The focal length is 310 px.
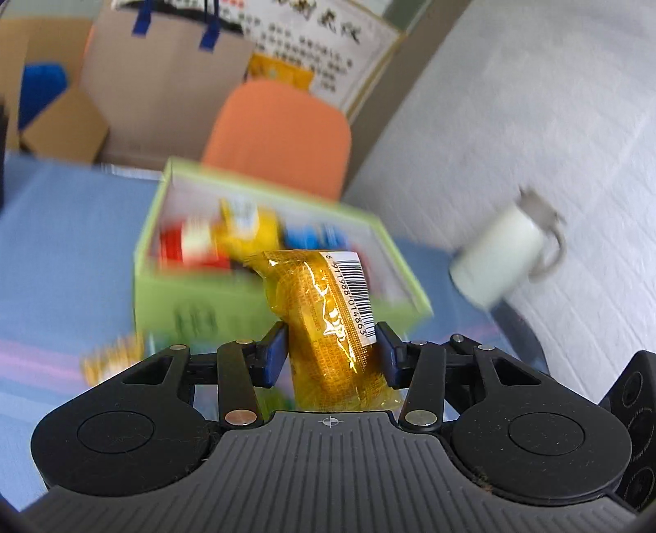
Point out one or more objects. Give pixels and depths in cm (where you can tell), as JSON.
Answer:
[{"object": "orange chair", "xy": [279, 135], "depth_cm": 67.0}, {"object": "paper bag", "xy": [164, 70], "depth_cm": 53.5}, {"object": "blue tablecloth", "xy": [62, 246]}, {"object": "yellow snack", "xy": [111, 357], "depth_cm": 16.7}, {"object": "white jug", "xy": [500, 254], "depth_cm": 54.3}, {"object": "open green box", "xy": [197, 304], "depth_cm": 21.1}]

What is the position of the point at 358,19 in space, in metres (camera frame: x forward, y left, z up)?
(0.778, -0.076, 0.778)

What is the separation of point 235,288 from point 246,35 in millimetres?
906

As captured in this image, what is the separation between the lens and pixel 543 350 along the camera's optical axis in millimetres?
537

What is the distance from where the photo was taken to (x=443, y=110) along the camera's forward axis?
2.877ft

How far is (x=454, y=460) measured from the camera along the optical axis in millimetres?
48

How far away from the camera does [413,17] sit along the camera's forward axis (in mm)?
812

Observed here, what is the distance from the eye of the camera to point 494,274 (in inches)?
21.95

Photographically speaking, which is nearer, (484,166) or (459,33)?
(484,166)

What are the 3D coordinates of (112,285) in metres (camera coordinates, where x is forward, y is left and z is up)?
(0.238, 0.215, -0.027)

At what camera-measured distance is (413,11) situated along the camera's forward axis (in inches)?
31.18

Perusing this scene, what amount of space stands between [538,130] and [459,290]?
0.461m

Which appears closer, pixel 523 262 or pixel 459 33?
pixel 523 262

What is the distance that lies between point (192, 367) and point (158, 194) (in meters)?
0.212

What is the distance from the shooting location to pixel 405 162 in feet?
3.298

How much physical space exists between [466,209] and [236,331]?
717mm

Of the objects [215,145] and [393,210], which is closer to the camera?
[215,145]

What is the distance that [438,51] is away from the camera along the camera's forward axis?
2.971 feet
